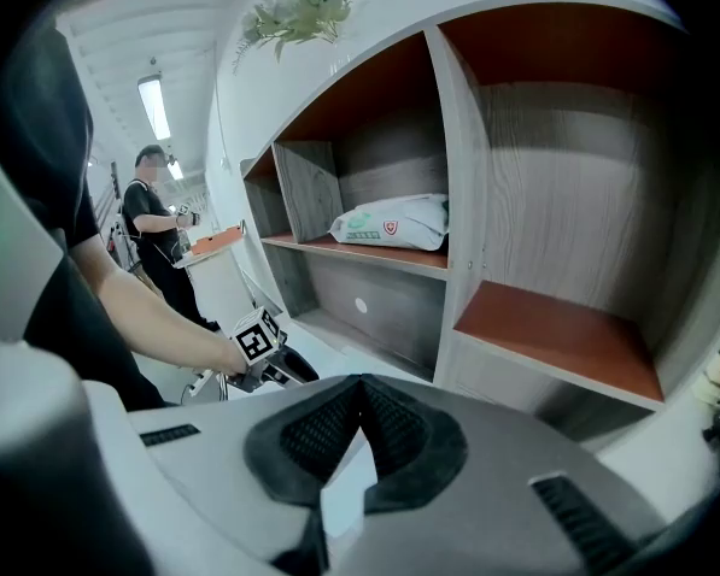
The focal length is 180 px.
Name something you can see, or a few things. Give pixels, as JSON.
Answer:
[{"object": "shelf", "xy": [550, 334]}]

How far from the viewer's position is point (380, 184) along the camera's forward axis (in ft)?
1.002

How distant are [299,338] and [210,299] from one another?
2.616ft

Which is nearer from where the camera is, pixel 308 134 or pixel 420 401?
pixel 420 401

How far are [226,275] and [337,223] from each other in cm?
106.6

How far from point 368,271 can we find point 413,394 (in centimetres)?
38.2

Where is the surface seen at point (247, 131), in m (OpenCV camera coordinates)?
(-0.536, -0.740, 0.617)

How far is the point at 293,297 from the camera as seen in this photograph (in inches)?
28.37

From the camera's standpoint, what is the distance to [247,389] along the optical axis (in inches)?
12.18

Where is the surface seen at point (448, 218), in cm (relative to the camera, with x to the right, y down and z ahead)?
(9.3, -7.3, 17.5)

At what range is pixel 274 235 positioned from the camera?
566 millimetres

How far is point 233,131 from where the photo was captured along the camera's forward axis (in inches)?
29.86

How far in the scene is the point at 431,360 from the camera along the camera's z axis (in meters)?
0.417

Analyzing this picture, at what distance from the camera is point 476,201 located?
143mm

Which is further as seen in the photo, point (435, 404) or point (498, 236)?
point (498, 236)

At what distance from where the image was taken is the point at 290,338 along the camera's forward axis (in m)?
0.631

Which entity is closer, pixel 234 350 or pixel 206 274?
pixel 234 350

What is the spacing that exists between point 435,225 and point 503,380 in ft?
1.066
